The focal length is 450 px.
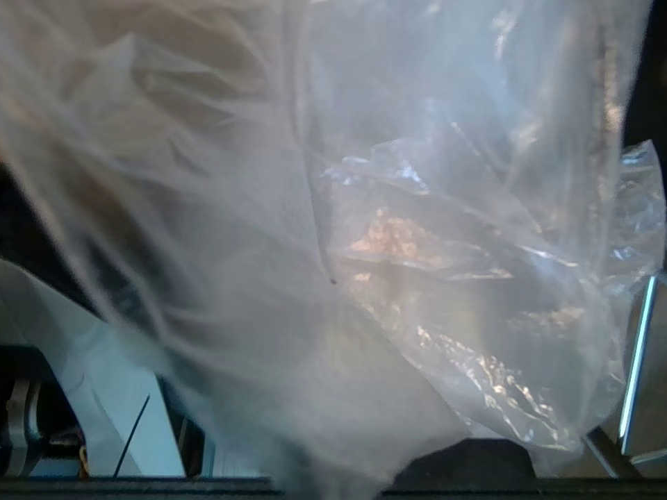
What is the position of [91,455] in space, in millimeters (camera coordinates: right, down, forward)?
(-268, 227, 495)

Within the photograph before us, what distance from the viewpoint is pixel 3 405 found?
46.3cm

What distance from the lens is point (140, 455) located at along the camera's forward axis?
20.11 inches

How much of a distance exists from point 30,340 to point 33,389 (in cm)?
7.2

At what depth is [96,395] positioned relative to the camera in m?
0.46

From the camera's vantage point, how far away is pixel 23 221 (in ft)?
1.45

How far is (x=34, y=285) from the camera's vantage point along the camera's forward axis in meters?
0.40

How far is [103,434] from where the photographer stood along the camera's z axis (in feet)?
1.59

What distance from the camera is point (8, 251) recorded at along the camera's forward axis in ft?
1.31

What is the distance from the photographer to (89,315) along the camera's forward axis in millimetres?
419

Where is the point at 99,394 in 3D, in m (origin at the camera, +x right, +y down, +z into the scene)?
(-0.241, 0.148, 0.461)

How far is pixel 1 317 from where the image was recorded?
41.2cm

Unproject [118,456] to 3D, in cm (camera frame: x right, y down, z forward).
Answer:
(-24.2, 23.2, 50.3)
